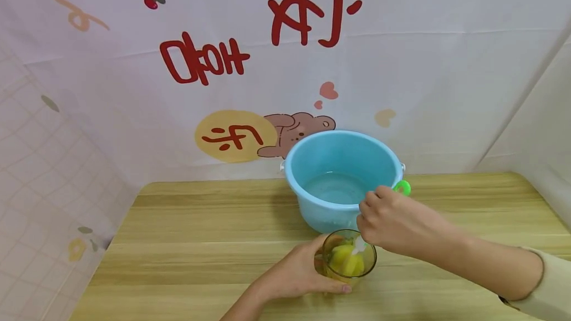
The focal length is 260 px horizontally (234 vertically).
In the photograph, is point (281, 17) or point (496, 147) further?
point (496, 147)

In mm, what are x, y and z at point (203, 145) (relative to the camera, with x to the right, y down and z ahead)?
(-185, -39, 597)

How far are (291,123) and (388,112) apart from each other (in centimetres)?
20.7

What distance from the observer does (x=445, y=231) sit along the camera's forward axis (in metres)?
0.276

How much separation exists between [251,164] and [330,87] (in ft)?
0.971

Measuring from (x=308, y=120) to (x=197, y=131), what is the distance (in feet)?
0.795

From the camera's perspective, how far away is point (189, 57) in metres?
0.425

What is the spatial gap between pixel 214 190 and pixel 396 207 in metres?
0.486

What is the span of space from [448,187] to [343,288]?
438mm

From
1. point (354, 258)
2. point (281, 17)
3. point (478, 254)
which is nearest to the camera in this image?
point (478, 254)

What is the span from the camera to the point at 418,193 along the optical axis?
64.4 centimetres

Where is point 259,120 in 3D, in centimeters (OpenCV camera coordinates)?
(-5.7, -9.7, 56.7)

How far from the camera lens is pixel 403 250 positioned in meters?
0.303

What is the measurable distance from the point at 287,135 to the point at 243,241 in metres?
0.279

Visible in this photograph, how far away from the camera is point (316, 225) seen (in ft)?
1.741

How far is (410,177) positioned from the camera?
69.4 cm

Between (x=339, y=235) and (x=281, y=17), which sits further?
(x=339, y=235)

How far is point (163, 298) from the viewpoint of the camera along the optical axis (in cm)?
50.0

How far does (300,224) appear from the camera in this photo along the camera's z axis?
60.3 centimetres

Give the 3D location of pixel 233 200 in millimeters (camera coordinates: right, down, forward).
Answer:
(-129, 109, 655)

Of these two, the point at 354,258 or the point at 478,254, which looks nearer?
the point at 478,254

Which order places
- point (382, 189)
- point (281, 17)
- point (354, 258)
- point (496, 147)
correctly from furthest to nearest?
1. point (496, 147)
2. point (354, 258)
3. point (281, 17)
4. point (382, 189)

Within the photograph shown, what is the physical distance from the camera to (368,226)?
31.9 cm
